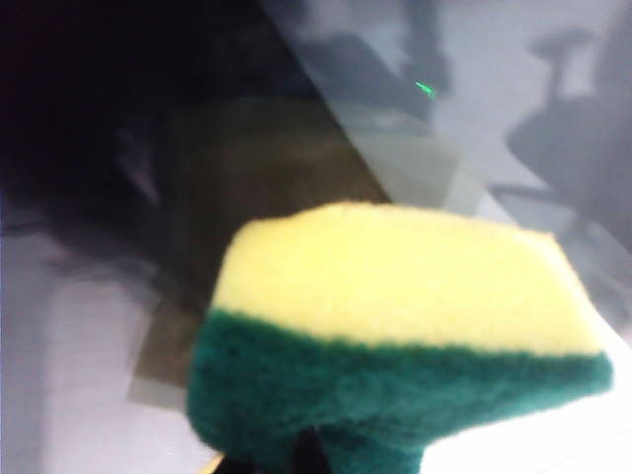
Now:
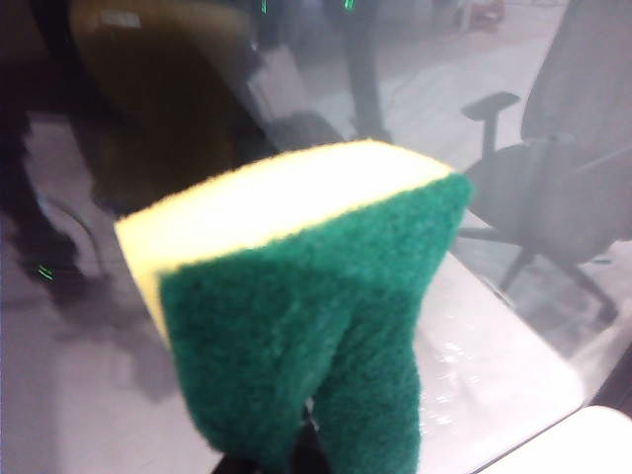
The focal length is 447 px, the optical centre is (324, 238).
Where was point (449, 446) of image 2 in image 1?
[500, 451]
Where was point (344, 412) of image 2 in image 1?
moved
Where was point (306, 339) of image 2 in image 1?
moved
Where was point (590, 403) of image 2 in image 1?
out of view
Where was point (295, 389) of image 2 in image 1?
moved
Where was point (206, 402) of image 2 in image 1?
on the gripper
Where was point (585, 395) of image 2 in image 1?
out of view
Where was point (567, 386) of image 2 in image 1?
out of view
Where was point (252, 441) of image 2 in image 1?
on the gripper
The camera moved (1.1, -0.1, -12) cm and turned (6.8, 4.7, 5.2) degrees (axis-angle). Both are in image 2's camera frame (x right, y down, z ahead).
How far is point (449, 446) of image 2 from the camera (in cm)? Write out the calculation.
In image 1: (500, 451)
Lens distortion: small
Without the rotation = (500, 451) rotated by (-6.8, -4.7, -5.2) degrees = (490, 496)
Disparity in y = 496 − 446 = 50 px
Pixels from centre = 496 − 238 = 258 px
Depth = (focal length × move down − pixels from centre × move ahead) / disparity = (447 × (-0.1) − 258 × (-12)) / 50 = (-44.7 − (-3096)) / 50 = 3051.3 / 50 = 61.0 cm
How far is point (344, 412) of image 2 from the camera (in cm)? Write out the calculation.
In image 1: it moved, so can't triangulate
Depth by eye ≈ 9.9 cm
